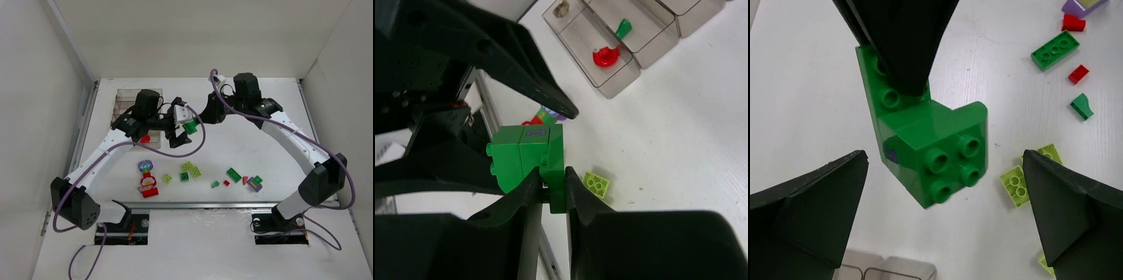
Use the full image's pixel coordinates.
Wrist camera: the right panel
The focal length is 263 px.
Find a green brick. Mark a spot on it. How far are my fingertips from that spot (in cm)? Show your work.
Where the fingertips would meet: at (942, 156), depth ~ 14.9 cm
Green brick: at (931, 143), depth ~ 10.0 cm
Ahead = object depth - fingertip depth = 10.0 - 14.9 = -4.9 cm
Right of the fingertips ~ -0.2 cm
Down from the fingertips ~ -1.0 cm
Distance = sqrt(ahead**2 + right**2 + down**2) = sqrt((-4.9)**2 + (-0.2)**2 + (-1.0)**2) = 5.0 cm
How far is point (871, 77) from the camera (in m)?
0.118
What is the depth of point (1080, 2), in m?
0.382
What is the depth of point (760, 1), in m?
0.538
